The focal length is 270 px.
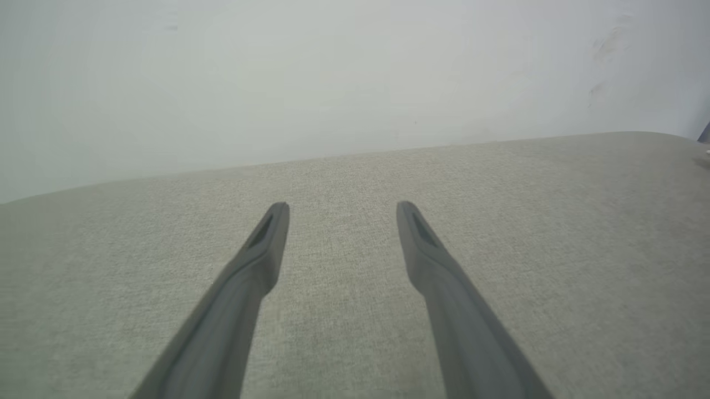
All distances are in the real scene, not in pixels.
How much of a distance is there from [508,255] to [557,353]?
71mm

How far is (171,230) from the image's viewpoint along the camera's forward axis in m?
0.238

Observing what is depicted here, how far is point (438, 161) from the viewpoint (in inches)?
13.41

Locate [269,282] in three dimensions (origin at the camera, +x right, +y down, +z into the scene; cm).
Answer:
(-2.7, 2.9, 8.6)

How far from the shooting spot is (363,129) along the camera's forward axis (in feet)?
1.811

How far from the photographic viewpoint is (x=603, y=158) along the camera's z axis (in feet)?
1.115

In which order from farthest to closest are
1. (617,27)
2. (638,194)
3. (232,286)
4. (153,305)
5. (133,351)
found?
1. (617,27)
2. (638,194)
3. (153,305)
4. (133,351)
5. (232,286)

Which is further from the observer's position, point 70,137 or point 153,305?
point 70,137

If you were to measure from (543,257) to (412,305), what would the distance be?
10.9 cm

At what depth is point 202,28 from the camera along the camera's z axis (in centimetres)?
41.5

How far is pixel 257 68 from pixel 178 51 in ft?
0.402

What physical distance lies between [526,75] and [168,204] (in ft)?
2.196

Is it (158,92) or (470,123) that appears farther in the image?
(470,123)

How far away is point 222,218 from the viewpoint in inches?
9.87

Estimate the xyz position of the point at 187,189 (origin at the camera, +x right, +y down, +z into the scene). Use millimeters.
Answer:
(-192, -2, 307)

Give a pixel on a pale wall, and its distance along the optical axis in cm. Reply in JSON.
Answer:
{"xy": [332, 83], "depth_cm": 49.5}

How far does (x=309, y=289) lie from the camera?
0.590ft

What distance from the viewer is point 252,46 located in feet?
1.443
